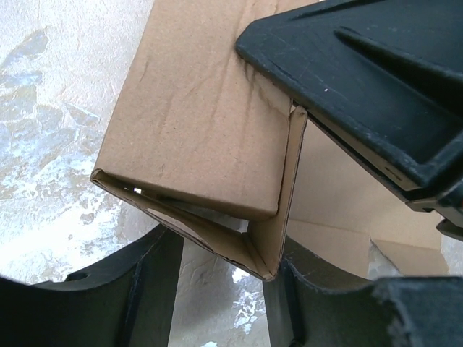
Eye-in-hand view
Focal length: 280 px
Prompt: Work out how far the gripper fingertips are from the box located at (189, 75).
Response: 3.2 in

